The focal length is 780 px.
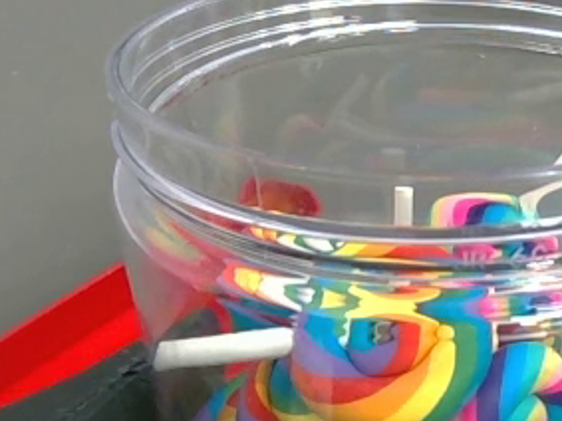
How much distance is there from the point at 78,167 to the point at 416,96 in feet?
0.94

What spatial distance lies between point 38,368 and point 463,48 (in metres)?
0.28

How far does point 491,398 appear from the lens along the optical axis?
7.5 cm

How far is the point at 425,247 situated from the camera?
2.73 inches

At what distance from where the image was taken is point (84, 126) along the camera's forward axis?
1.324 feet

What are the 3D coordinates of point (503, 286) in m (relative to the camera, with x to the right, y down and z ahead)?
(0.020, 0.007, 0.069)

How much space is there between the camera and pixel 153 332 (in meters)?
0.10

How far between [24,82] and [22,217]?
7.1cm

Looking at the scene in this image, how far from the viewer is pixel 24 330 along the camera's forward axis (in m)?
0.31

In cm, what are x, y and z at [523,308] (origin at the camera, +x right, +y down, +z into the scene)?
(2.3, 0.9, 7.0)

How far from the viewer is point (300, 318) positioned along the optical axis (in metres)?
0.08

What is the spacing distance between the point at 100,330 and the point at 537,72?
274mm

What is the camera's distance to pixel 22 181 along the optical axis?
0.39 m

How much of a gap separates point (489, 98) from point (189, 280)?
6.8 centimetres

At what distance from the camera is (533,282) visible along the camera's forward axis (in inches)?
2.72

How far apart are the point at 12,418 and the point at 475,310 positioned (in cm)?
6.1

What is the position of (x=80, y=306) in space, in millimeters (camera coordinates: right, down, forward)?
(-76, 38, 322)

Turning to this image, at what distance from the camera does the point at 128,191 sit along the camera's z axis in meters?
0.09
